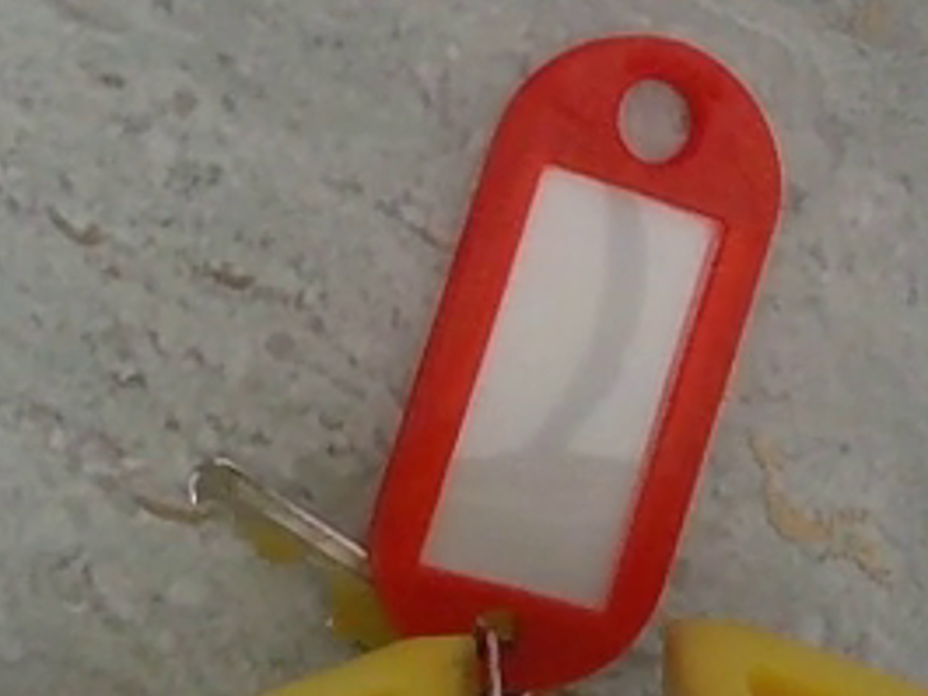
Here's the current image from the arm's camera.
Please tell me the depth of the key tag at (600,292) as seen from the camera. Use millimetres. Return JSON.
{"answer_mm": 102}

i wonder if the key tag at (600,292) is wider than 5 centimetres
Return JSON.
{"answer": false}

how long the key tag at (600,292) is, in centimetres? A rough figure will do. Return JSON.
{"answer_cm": 4}

